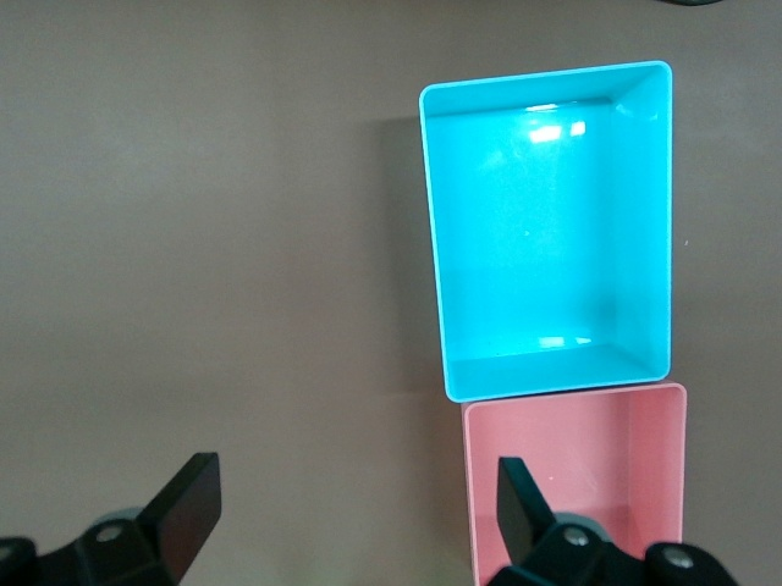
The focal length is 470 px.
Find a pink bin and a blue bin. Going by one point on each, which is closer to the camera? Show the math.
Pink bin: at (601, 451), depth ≈ 62.3 cm
Blue bin: at (550, 164), depth ≈ 55.6 cm
Comparison: 55.6 < 62.3
Closer: blue bin
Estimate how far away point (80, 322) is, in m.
0.584
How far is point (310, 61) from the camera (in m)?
0.532
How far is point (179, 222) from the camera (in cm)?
56.3
